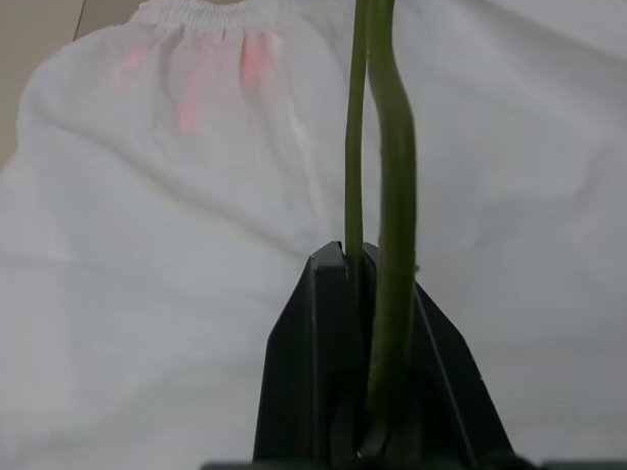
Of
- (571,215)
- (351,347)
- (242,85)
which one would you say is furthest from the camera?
(242,85)

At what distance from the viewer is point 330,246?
8.9cm

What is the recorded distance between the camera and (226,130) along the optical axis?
26.2cm

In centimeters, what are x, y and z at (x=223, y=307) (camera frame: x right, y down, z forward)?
(-5.0, 4.0, 22.4)

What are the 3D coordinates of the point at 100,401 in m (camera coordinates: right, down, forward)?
(-0.119, 0.094, 0.223)

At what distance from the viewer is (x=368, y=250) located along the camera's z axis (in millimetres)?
83

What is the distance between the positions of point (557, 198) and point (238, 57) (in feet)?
0.70

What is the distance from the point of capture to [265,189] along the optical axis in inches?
9.57

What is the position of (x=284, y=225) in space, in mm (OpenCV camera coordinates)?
(-17, -6, 233)

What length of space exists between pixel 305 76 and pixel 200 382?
0.19 meters

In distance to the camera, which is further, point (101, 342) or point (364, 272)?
point (101, 342)

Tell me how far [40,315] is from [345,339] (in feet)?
0.85

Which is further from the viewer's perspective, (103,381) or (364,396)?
(103,381)

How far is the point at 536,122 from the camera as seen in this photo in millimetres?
220

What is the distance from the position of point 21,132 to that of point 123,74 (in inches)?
3.71

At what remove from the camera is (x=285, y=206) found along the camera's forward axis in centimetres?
23.6

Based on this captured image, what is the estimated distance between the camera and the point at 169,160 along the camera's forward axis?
0.26 m

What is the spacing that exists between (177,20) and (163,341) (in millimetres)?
222

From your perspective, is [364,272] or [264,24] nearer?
[364,272]

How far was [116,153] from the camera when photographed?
0.890ft

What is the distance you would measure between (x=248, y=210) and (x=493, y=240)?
13.6cm

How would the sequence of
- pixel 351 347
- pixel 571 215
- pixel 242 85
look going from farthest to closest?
1. pixel 242 85
2. pixel 571 215
3. pixel 351 347

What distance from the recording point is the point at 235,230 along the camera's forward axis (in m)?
0.24
